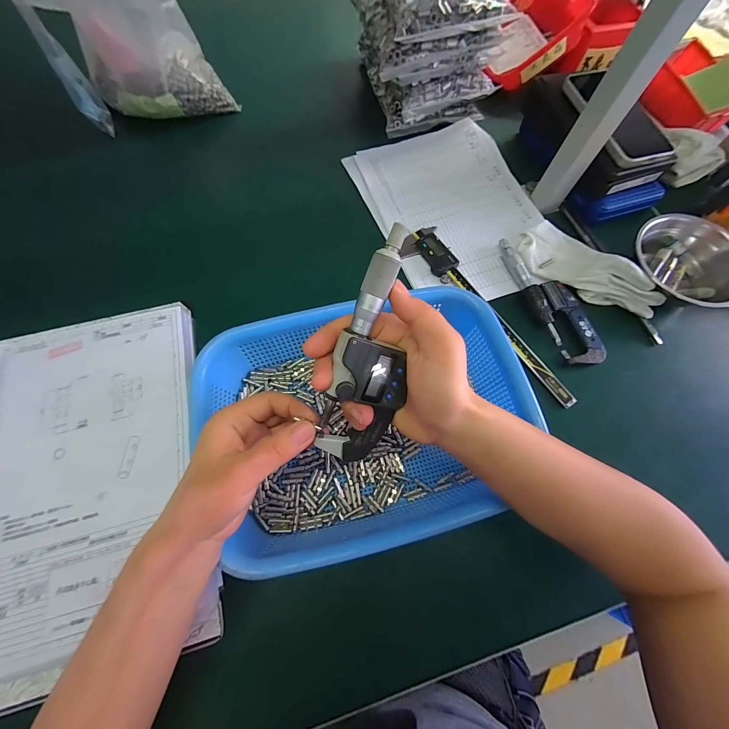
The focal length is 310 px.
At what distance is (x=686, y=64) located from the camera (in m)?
0.474

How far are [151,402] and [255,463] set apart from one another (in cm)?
19.9

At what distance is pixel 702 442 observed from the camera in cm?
32.9

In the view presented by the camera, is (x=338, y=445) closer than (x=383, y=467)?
Yes

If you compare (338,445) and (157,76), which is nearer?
(338,445)

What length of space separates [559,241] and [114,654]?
0.564 metres

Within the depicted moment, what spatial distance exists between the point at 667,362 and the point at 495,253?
24.0 cm

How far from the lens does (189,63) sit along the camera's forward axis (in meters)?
0.450

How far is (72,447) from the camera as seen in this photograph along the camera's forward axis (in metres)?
0.300

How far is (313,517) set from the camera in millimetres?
293

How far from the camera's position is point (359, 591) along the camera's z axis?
0.336m

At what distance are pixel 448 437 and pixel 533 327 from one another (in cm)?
24.5

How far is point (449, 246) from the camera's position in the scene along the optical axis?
412mm

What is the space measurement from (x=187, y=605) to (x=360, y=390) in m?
0.188

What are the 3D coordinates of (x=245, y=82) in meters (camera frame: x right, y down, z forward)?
(-0.305, -0.723, 0.795)

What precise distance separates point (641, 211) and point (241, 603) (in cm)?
67.1

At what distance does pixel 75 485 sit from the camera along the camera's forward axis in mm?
285

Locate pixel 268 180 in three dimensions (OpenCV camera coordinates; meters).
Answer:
(-0.188, -0.362, 0.610)

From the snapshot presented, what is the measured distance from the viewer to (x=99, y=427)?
12.09 inches

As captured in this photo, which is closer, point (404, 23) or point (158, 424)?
point (158, 424)

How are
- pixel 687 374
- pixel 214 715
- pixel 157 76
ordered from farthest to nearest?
pixel 157 76 > pixel 687 374 > pixel 214 715

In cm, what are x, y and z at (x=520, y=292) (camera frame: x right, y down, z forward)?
(19.4, -8.9, 38.5)

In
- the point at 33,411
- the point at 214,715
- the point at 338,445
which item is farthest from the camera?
the point at 33,411
